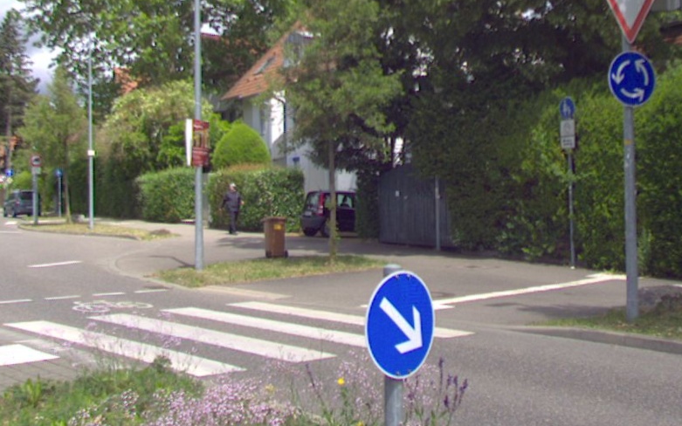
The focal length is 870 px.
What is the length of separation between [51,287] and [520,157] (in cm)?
931

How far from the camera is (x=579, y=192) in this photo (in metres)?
16.4

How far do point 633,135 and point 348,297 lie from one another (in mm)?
6151

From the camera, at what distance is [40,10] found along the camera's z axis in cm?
4953

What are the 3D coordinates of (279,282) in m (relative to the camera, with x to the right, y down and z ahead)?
(-1.02, 1.14, 14.89)

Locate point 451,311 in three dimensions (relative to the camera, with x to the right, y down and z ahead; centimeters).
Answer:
(140, 119, 1100)

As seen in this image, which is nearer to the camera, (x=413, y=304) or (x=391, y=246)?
(x=413, y=304)

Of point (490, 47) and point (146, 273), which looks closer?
point (146, 273)

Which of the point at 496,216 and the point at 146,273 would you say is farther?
the point at 496,216

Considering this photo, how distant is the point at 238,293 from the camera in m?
13.3

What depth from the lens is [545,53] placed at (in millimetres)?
18425

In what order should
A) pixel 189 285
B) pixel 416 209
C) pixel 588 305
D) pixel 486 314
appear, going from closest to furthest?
pixel 486 314 < pixel 588 305 < pixel 189 285 < pixel 416 209

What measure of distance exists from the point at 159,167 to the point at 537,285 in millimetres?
31822

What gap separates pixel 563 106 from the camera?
54.6ft

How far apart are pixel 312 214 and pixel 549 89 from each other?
11.5m

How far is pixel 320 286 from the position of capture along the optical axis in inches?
556

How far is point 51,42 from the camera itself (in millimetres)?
49638

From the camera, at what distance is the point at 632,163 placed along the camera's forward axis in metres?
15.2

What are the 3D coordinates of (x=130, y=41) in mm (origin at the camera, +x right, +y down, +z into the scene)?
(-10813, -8620, 44909)

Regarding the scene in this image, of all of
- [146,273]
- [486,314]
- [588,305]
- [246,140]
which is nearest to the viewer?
[486,314]

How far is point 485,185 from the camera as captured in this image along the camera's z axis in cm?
1882

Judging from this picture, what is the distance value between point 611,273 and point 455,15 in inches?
242

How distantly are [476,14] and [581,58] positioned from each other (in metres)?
3.18
